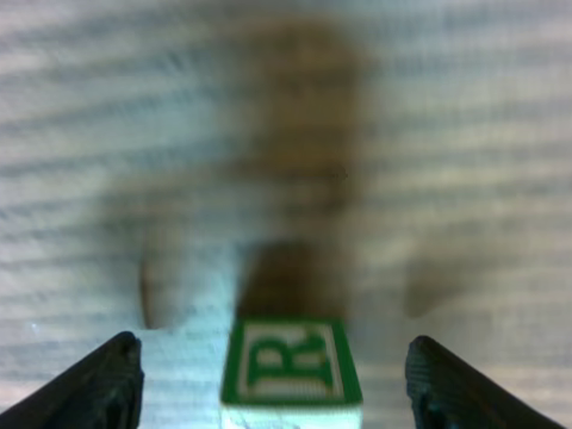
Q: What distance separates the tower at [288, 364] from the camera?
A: 88 millimetres
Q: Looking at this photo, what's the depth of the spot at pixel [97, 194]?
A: 90 millimetres
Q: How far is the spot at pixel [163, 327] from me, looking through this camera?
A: 105 millimetres
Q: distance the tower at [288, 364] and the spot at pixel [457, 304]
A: 50 millimetres
